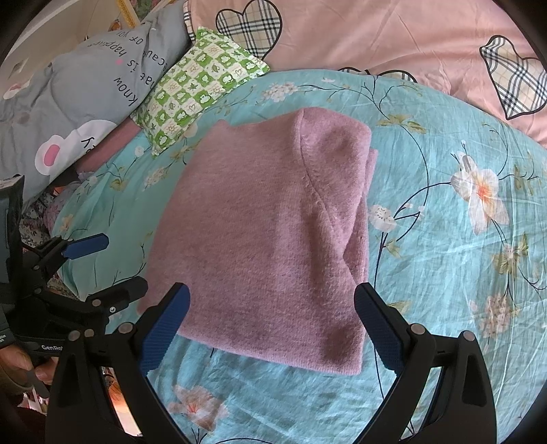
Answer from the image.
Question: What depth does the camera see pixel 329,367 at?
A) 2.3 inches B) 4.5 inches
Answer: B) 4.5 inches

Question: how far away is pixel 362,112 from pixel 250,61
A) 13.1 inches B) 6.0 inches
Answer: A) 13.1 inches

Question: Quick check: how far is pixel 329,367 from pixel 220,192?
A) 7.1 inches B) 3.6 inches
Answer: A) 7.1 inches

